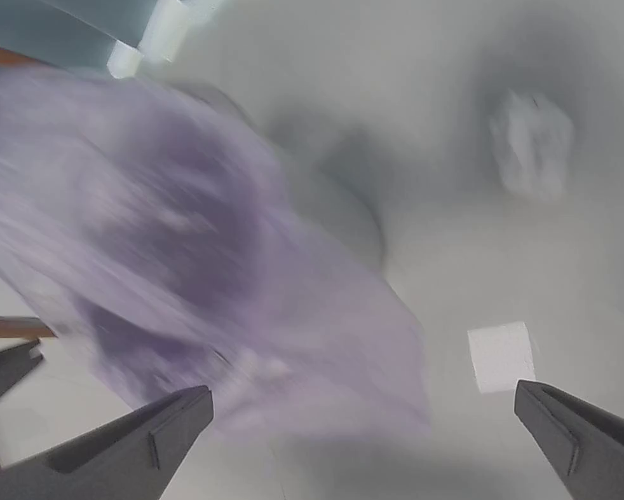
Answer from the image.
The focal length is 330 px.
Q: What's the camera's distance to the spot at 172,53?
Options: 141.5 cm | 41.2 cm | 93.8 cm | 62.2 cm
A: 62.2 cm
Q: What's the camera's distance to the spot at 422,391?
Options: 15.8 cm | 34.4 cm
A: 34.4 cm
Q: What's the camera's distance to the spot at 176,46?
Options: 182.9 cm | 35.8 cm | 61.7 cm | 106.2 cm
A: 61.7 cm
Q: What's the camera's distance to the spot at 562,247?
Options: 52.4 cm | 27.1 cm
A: 27.1 cm
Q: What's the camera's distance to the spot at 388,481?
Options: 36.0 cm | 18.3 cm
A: 36.0 cm
